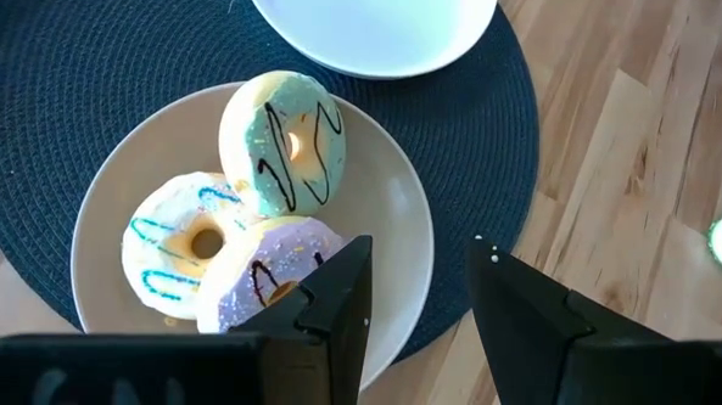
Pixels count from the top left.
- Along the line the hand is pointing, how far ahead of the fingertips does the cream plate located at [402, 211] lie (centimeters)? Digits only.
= 14.4
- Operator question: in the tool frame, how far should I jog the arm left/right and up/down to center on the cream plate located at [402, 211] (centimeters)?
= 0.4 left; 4.7 down
